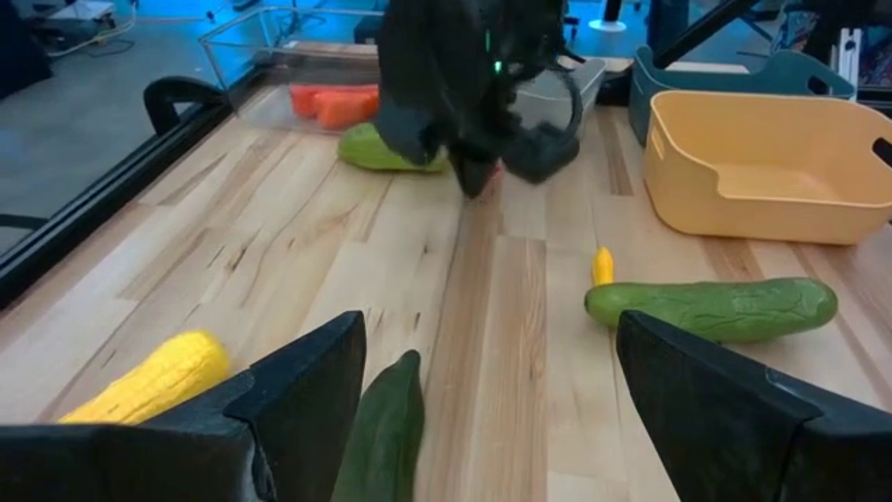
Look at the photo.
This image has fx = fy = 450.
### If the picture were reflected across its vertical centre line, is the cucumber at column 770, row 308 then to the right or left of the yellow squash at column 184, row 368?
Left.

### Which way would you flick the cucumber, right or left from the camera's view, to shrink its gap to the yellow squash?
Left.

